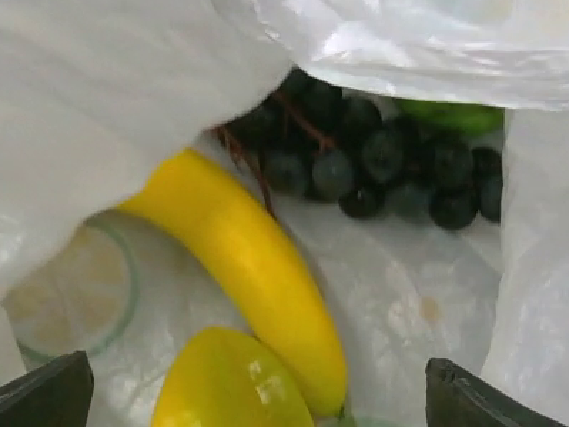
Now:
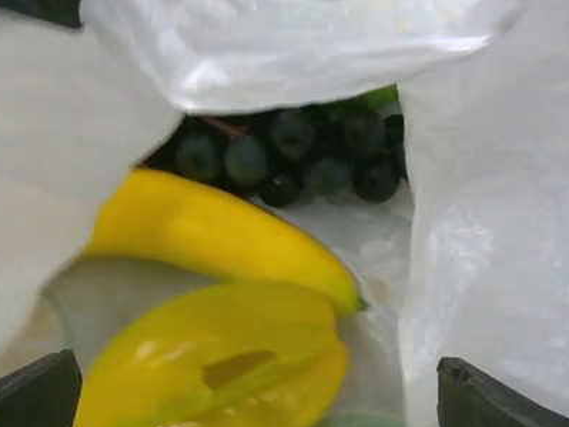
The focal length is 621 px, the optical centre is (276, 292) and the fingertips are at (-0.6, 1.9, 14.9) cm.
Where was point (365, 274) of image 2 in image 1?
[421, 292]
